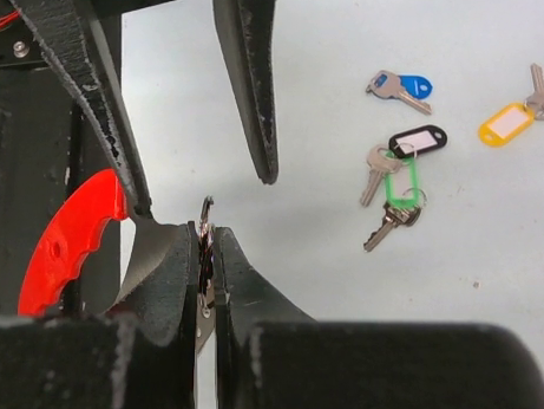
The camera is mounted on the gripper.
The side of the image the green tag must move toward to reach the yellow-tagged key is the right.
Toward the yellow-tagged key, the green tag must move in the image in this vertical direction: up.
